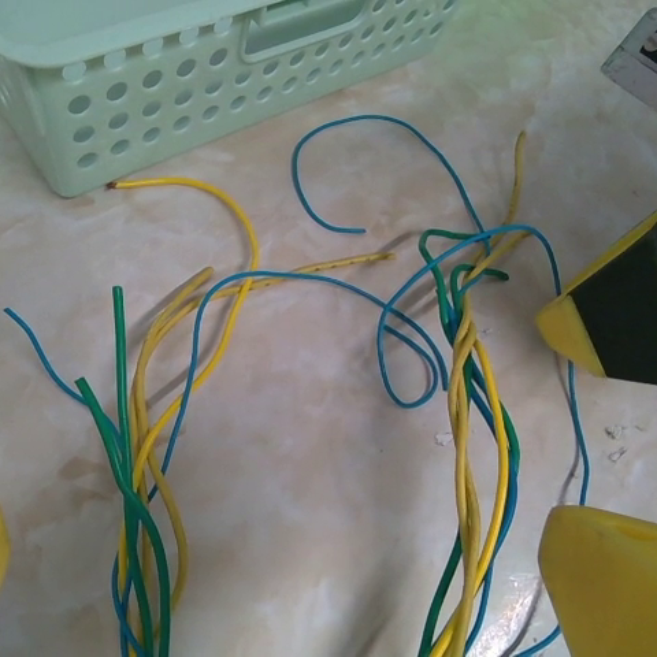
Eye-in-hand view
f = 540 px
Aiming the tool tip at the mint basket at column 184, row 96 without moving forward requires 0.036 m to the left and 0.063 m up.
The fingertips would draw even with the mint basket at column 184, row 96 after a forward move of 0.161 m.
